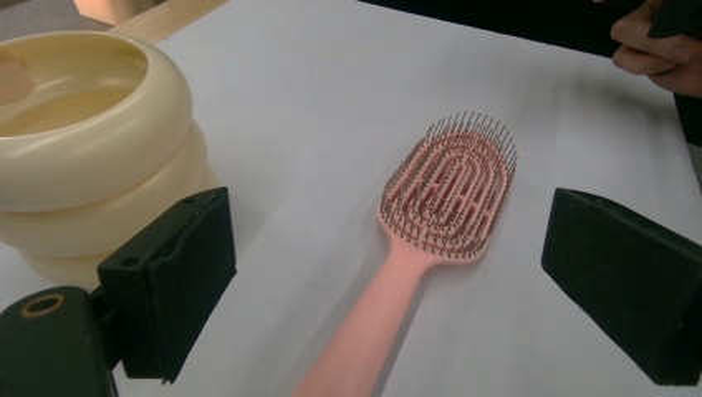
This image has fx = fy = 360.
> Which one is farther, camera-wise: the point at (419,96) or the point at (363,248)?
The point at (419,96)
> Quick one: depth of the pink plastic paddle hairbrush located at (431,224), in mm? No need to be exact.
219mm
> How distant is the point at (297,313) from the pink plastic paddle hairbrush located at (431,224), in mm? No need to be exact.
94mm
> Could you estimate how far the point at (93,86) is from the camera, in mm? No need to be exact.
188mm
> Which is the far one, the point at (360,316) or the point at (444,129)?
The point at (444,129)
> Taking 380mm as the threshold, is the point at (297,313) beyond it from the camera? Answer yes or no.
No
